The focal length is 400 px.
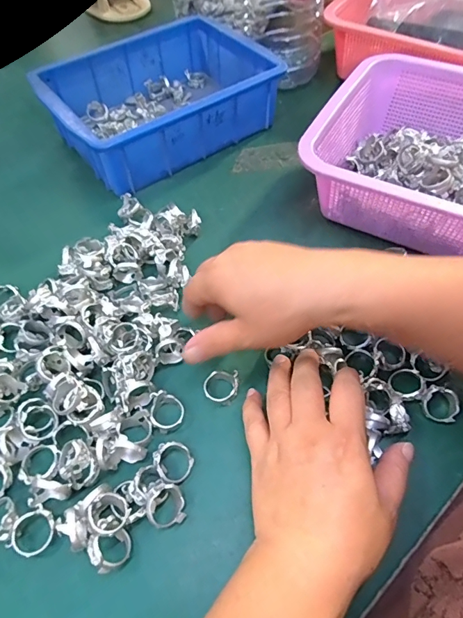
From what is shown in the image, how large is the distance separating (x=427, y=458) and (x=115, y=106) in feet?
1.672

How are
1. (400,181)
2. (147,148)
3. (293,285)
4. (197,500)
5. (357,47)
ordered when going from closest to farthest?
(293,285)
(197,500)
(400,181)
(147,148)
(357,47)

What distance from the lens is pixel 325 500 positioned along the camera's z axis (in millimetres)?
212

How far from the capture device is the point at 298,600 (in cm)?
19.0

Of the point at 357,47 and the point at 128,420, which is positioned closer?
the point at 128,420

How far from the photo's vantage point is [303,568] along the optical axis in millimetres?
198

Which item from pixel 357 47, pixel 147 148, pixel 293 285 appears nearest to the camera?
pixel 293 285

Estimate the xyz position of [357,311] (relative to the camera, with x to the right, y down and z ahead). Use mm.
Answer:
(72, 1, 228)

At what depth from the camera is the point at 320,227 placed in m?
0.400

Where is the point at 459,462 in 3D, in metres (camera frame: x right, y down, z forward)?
(0.159, 0.107, 0.279)

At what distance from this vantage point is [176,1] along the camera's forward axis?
0.537 metres

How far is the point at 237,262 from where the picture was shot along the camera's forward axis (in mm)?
251

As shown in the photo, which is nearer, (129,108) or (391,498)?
(391,498)

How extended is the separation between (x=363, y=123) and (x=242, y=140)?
0.138 m

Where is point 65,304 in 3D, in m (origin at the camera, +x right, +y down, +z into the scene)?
(-0.134, -0.004, 0.322)

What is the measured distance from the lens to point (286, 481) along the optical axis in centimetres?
22.5

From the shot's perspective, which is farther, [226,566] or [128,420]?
[128,420]

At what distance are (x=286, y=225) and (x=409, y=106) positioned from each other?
0.663ft

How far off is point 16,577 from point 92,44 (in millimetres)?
728

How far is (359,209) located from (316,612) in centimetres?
29.9

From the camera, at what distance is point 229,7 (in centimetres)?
52.0

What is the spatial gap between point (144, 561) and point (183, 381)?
0.120m

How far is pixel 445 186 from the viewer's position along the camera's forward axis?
34.4 cm
